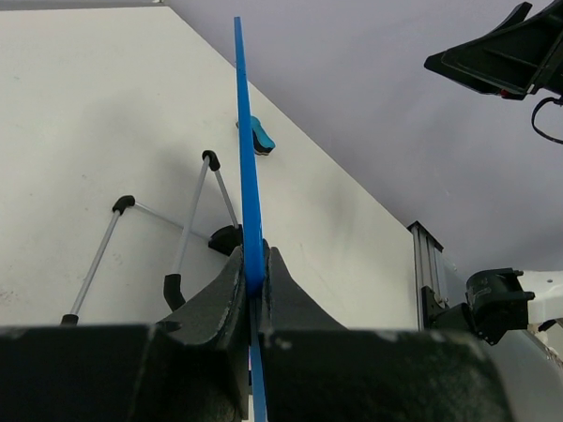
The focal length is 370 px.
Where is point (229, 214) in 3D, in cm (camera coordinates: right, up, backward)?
(-6.5, -0.4, -45.8)

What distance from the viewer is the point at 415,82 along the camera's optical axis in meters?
0.723

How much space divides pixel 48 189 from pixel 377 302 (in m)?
0.454

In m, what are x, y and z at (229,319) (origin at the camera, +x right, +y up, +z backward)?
(-0.011, -0.023, -0.079)

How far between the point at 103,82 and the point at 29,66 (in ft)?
0.267

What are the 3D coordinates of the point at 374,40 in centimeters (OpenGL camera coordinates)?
(17.9, 32.6, -70.8)

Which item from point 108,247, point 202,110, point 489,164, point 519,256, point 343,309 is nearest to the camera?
point 108,247

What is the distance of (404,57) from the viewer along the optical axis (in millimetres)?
709

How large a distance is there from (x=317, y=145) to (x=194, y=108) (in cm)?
31.0

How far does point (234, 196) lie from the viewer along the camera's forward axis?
1.596 feet

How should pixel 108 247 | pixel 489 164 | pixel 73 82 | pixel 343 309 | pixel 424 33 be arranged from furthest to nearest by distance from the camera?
pixel 489 164
pixel 424 33
pixel 343 309
pixel 73 82
pixel 108 247

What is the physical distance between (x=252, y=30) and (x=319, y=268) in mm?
528

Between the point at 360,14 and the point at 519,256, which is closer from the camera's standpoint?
the point at 360,14

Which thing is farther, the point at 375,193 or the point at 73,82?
the point at 375,193

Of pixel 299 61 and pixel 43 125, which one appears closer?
pixel 43 125

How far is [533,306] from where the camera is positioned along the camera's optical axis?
1.658ft

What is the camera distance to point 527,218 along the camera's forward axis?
0.788 m

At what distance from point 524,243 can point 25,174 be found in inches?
35.92

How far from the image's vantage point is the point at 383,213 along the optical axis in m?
0.792

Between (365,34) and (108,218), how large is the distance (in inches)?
23.59

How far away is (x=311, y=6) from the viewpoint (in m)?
0.709

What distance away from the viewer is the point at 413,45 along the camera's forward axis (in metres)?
0.695

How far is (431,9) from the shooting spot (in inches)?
26.03
